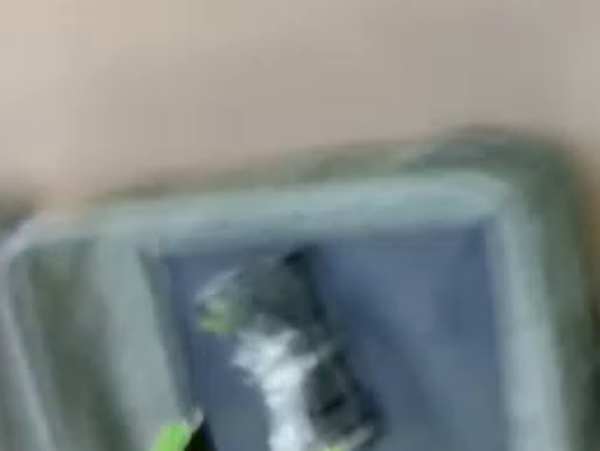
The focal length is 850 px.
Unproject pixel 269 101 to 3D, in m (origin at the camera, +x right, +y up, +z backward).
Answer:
(-0.017, 0.066, -0.457)

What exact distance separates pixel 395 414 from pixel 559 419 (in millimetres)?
116

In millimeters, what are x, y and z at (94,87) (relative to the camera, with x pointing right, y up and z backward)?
(-131, 85, -528)

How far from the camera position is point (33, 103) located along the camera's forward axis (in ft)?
1.849

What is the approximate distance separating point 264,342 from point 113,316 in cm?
10.6

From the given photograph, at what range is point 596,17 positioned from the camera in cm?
35.4

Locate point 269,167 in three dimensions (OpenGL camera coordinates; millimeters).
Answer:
(-17, 32, -466)

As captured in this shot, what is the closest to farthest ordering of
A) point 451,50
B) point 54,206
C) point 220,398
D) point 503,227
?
point 503,227 → point 451,50 → point 220,398 → point 54,206

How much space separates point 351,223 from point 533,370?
11.2 centimetres

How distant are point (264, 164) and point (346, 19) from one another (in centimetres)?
9.3

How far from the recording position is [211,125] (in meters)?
0.482

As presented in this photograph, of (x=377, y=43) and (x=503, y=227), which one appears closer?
(x=503, y=227)

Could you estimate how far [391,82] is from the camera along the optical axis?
41.5 cm

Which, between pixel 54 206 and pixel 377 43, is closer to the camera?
pixel 377 43

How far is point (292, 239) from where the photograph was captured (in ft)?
1.505

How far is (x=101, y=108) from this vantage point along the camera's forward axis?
52.9 cm

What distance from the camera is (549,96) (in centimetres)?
37.2

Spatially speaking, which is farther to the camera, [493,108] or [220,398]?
[220,398]

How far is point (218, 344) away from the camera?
0.500 metres

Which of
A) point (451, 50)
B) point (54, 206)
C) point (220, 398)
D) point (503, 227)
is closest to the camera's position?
point (503, 227)

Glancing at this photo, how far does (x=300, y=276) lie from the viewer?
16.77 inches

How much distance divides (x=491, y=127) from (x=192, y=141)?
18.3 cm

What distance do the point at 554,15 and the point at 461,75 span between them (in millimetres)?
54
